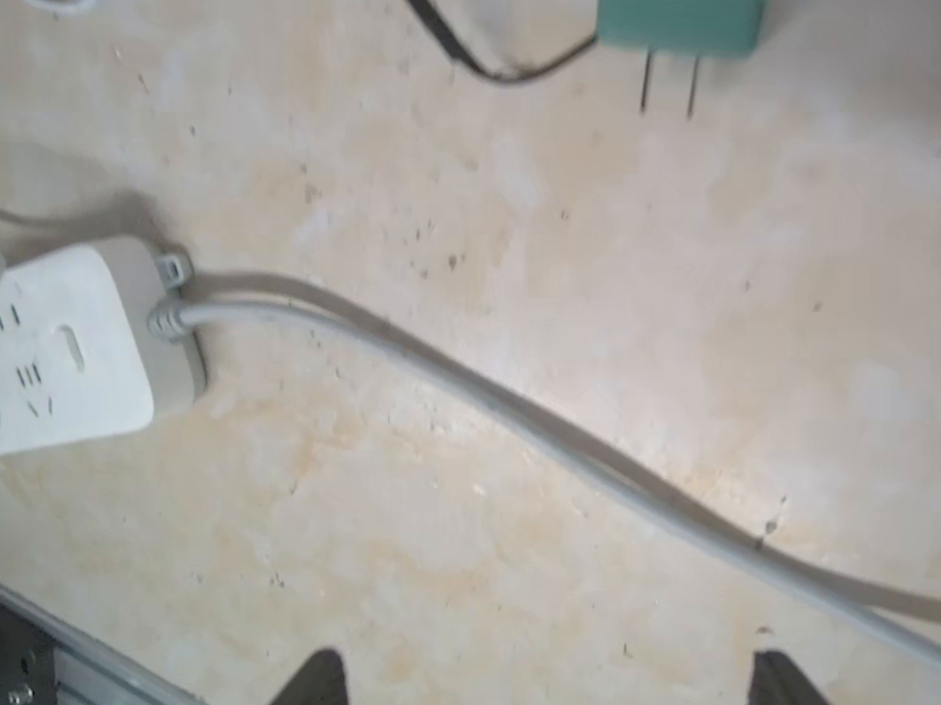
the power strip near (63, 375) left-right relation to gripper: left
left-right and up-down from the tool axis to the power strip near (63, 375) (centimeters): left 21.6, down 7.5
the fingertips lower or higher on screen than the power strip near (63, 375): lower
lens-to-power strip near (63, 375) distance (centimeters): 28.5
